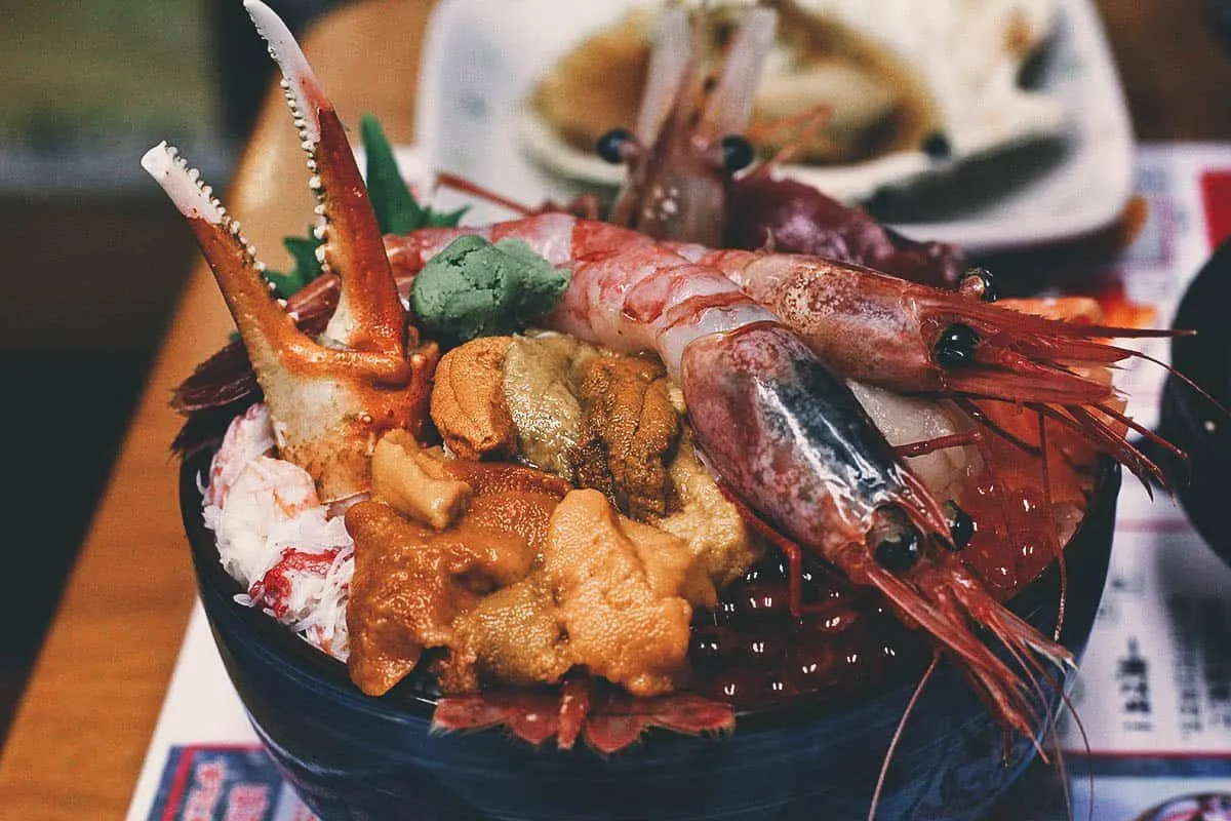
camera range to the green wasabi mound	289 mm
the sea urchin roe at (437,569) width across	19 mm
the pink shrimp at (776,431) breadth	21 mm
the pink shrimp at (776,431) / the shredded crab meat at (278,537) distance	72 mm
the sea urchin roe at (437,569) distance from viewpoint	257 mm
Euclidean distance the green wasabi mound at (485,288) to the sea urchin roe at (437,569)	51 mm
